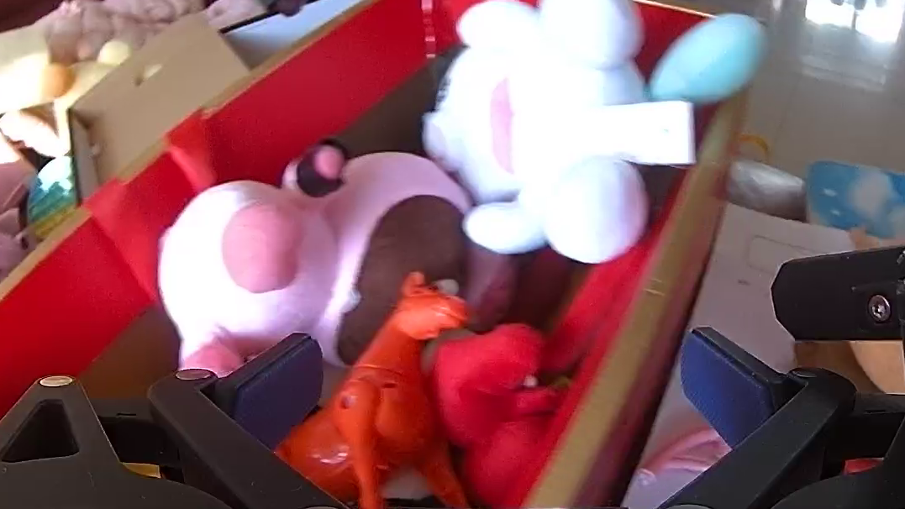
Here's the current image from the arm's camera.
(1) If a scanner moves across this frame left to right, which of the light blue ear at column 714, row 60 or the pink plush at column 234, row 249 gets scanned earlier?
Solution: the pink plush
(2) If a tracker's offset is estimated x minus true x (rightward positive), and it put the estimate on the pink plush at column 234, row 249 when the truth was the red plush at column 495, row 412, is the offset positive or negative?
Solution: negative
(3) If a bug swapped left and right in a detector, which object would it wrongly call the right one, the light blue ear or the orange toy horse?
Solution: the orange toy horse
